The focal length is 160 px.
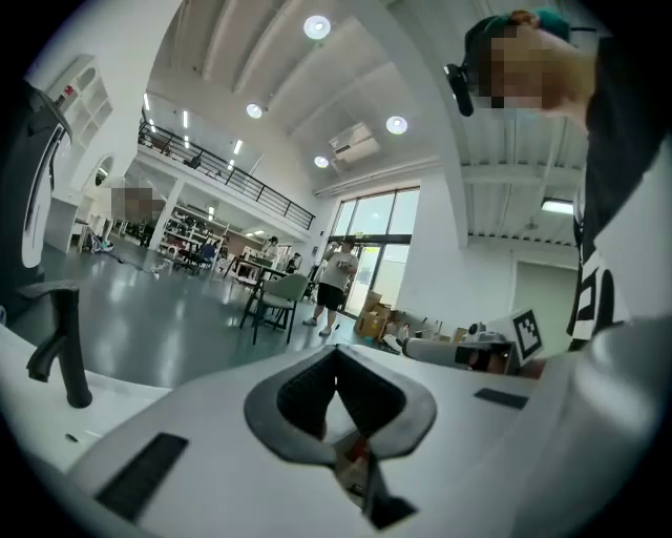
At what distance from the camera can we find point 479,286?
7.837ft

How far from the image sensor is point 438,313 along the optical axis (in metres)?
2.786

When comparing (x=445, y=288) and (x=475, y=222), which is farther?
(x=445, y=288)

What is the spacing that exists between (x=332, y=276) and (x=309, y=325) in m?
0.959

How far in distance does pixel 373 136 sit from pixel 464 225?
350.2 centimetres

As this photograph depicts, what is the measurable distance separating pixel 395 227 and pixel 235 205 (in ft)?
16.564

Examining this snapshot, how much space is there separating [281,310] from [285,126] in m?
6.362

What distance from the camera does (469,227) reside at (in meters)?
2.408

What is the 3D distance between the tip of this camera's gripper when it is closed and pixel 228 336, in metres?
1.645

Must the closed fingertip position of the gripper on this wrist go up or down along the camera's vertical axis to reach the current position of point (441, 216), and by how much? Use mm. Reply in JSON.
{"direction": "up", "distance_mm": 1249}

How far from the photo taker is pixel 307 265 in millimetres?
6084

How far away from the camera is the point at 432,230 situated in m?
3.329

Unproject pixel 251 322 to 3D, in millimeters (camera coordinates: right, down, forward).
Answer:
(-1074, 702, 1842)

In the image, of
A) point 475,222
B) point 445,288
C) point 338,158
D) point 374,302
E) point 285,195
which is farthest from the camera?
point 285,195

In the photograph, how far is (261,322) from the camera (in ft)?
6.416

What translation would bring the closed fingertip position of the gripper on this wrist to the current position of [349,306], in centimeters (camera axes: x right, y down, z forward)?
(42.4, 113.0, 463.0)

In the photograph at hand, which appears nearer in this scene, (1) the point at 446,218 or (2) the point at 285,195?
(1) the point at 446,218

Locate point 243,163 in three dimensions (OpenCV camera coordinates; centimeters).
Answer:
(-417.7, -475.1, 583.9)

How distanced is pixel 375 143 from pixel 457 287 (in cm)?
430.9

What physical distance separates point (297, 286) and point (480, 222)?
10.324ft

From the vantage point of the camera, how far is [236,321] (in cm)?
167.7

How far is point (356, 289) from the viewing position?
15.562ft

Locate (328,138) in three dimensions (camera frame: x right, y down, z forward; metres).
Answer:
(-0.237, -4.505, 4.597)

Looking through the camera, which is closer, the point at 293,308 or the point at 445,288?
the point at 293,308

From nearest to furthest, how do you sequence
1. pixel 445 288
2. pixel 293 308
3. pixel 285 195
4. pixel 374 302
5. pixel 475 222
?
pixel 293 308 → pixel 475 222 → pixel 445 288 → pixel 374 302 → pixel 285 195

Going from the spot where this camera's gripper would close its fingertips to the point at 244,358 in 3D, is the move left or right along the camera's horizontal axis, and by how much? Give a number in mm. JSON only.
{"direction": "left", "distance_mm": 724}

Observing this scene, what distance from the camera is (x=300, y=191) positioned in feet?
20.864
